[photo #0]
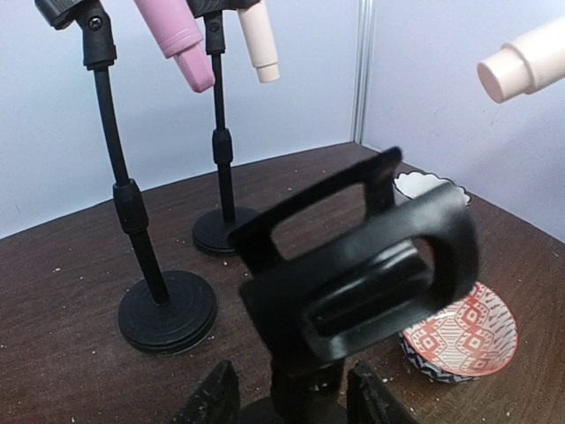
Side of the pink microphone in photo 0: left.
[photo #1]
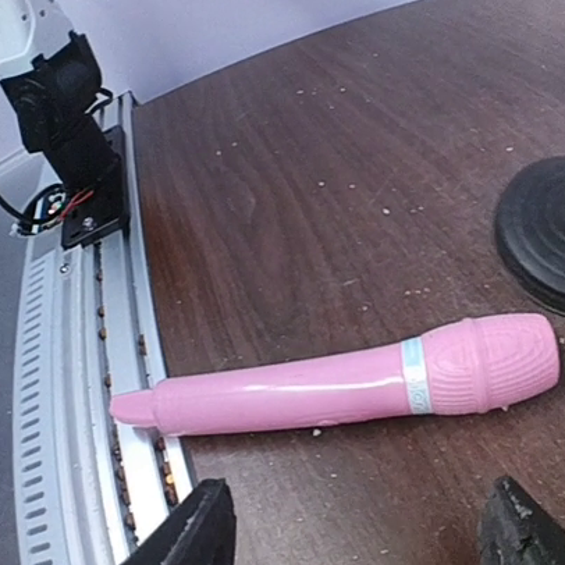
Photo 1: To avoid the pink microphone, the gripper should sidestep left.
